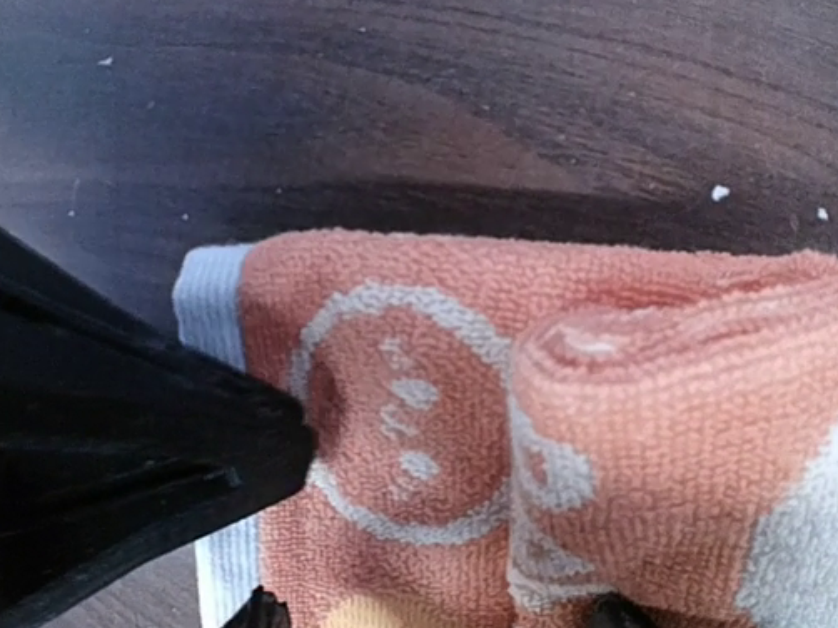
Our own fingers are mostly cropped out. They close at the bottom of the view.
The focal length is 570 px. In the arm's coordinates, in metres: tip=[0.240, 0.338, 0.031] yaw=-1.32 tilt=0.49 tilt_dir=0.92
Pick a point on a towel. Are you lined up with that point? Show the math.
Towel: at (558, 425)
Going straight down, the gripper lands at: (447, 603)
Error right in the image ≈ 0.022 m
Error up in the image ≈ 0.042 m
Image right, in the arm's axes = (cos(yaw), sin(yaw)) = (cos(-1.32), sin(-1.32)) = (0.248, -0.969)
Image up, in the arm's axes = (-sin(yaw), cos(yaw)) = (0.969, 0.248)
Move = error right × image right + error up × image up = 0.022 × (0.248, -0.969) + 0.042 × (0.969, 0.248) = (0.046, -0.011) m
New position = tip + move = (0.240, 0.338) + (0.046, -0.011) = (0.286, 0.327) m
Length of the move = √(0.046² + (-0.011)²) = 0.047 m
Lined up (within 0.02 m)? 0.047 ≥ 0.02, so no
